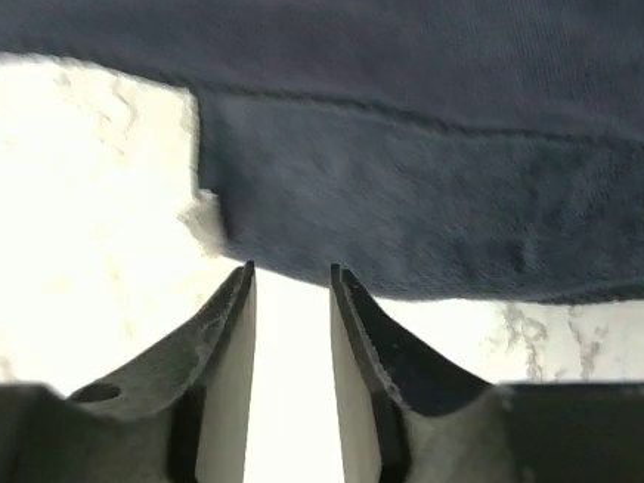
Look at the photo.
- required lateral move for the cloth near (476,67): right
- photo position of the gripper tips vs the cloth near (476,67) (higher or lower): lower
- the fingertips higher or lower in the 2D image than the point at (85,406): higher
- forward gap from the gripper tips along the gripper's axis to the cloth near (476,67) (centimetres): 6.4
